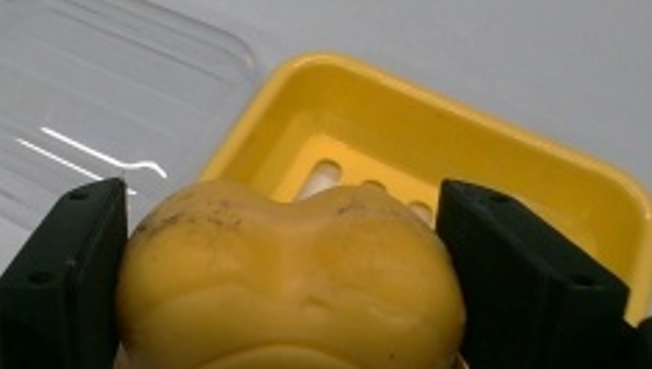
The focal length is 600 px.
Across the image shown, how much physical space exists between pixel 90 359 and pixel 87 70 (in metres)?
0.195

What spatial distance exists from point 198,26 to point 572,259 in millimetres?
215

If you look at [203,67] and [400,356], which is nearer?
[400,356]

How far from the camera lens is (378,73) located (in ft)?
0.691

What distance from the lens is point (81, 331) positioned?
0.228 feet

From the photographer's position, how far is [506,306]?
3.27 inches

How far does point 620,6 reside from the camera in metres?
0.302

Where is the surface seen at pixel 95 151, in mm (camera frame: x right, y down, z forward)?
(-88, -13, 220)

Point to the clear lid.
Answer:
(62, 104)

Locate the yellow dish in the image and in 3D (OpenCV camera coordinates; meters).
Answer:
[450, 156], at (0.042, -0.009, 0.216)

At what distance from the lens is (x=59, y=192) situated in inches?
8.21

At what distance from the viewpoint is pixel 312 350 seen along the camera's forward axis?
7.6cm

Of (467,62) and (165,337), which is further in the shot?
(467,62)

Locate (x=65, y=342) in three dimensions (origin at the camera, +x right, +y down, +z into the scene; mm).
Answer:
(-31, 19, 67)

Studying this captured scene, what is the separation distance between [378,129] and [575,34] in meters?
0.122

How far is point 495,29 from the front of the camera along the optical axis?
283 mm

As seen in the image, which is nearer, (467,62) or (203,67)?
(203,67)

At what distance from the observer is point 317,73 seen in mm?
212

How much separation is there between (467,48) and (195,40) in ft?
0.384
